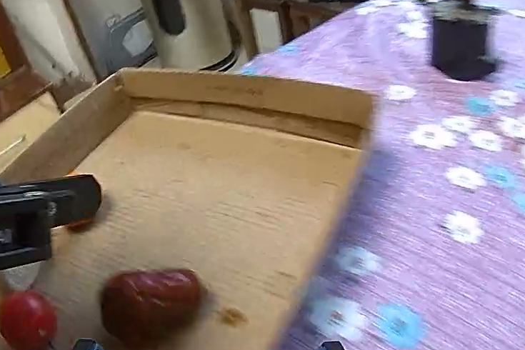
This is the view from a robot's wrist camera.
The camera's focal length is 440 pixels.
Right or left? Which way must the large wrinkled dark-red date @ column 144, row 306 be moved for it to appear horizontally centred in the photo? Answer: right
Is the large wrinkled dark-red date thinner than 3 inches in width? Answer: yes
